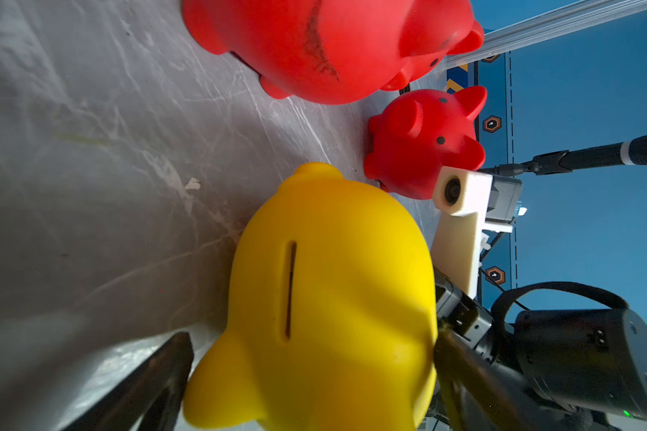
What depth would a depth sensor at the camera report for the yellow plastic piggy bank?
It's roughly 7.9 cm from the lens.
